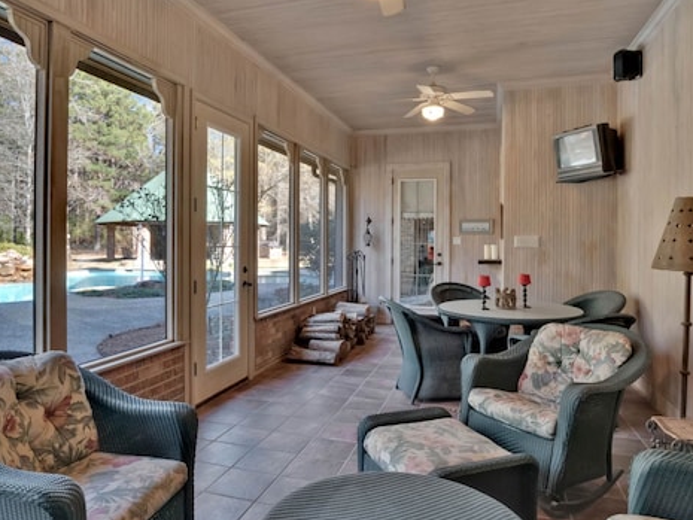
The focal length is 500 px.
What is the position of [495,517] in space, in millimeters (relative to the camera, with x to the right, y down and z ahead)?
(435, 755, 1485)

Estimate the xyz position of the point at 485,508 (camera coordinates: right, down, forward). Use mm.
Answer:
(418, 753, 1534)

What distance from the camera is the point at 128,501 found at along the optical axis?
1586mm

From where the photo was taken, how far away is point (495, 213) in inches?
287

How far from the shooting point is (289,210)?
5719 millimetres

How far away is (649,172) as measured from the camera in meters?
4.24

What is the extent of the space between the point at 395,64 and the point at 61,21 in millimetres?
3165

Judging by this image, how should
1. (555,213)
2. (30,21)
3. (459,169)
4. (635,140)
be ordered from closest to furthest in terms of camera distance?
(30,21) < (635,140) < (555,213) < (459,169)

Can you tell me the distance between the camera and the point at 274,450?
10.0 ft

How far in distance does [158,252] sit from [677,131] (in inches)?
147

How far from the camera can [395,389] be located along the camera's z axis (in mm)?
4378

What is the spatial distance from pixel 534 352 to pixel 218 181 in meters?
2.76

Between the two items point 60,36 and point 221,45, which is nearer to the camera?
point 60,36

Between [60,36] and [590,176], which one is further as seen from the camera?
[590,176]

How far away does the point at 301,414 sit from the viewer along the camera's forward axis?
3699 millimetres

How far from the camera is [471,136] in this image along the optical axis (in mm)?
7375

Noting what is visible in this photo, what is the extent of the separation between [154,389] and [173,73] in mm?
2164

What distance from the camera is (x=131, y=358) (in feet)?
10.1

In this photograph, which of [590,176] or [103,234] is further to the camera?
[590,176]

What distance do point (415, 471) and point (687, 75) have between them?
128 inches

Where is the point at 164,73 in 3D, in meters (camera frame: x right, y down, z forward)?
(-1.23, -1.26, 3.32)

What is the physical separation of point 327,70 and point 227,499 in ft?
13.3

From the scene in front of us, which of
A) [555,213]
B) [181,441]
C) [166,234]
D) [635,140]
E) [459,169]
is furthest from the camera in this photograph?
[459,169]
